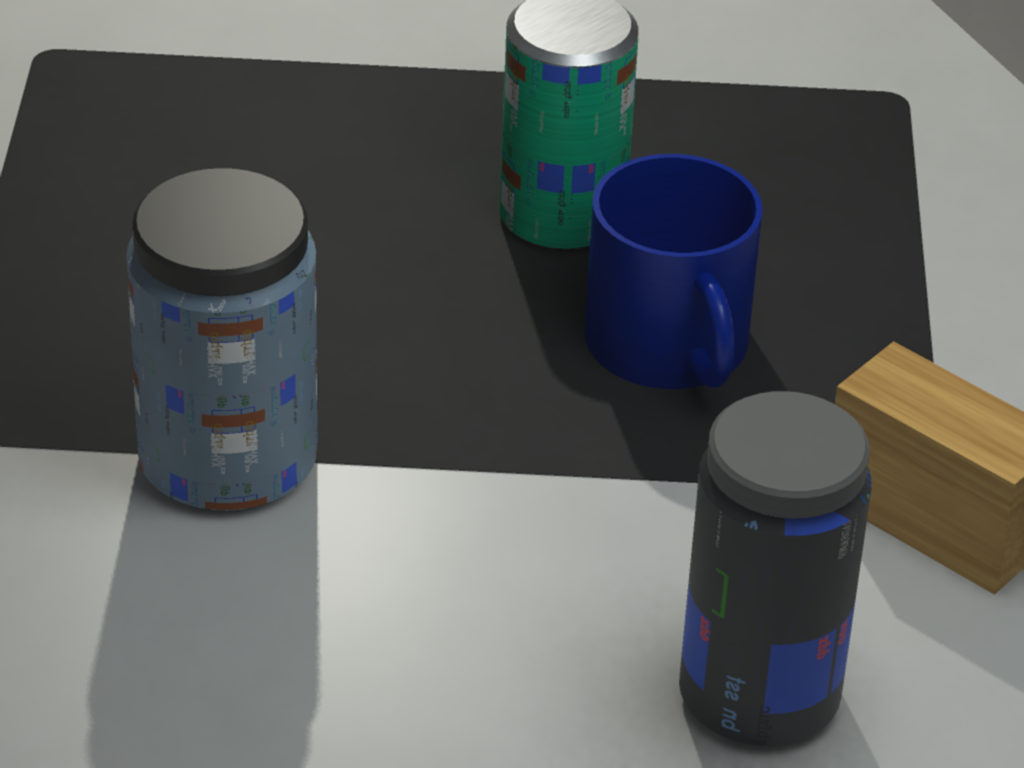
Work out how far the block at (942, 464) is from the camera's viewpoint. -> 1.4 m
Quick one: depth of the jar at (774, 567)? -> 1.3 m
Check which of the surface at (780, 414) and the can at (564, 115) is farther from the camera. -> the can at (564, 115)
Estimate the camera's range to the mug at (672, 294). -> 1.5 m
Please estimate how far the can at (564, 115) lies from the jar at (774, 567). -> 0.4 m
